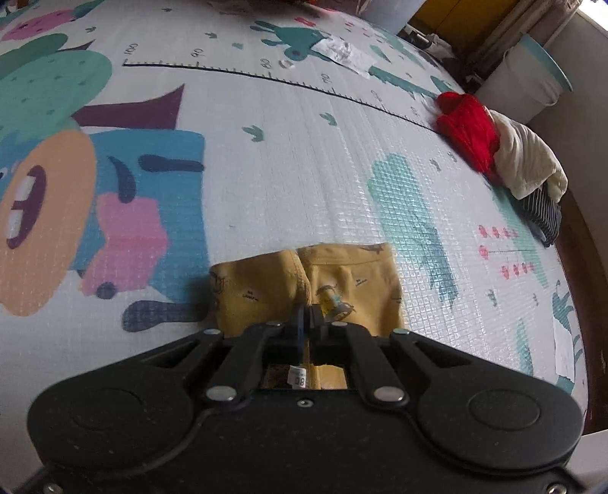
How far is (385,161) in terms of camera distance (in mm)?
337

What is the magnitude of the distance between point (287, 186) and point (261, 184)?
0.96 inches

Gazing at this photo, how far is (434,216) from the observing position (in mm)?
332

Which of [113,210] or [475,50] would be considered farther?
[475,50]

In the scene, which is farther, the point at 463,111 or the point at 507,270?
the point at 463,111

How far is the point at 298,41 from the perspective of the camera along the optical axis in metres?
0.428

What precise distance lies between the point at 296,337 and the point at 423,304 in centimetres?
19.5

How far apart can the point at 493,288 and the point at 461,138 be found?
0.985ft

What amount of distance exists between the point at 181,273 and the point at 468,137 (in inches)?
21.46

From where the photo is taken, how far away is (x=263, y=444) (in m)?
0.046

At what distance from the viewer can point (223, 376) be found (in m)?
0.068

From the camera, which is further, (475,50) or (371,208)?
(475,50)

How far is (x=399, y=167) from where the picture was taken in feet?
1.135

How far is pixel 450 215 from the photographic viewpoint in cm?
35.1

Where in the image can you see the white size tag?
[297, 377]

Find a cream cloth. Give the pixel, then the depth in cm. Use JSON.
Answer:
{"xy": [528, 160], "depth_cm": 45.8}

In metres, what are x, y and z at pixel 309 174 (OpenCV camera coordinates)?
(0.004, -0.070, 0.269)

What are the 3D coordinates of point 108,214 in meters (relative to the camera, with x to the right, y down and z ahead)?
(-0.145, -0.024, 0.172)

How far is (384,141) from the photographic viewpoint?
36.0 cm
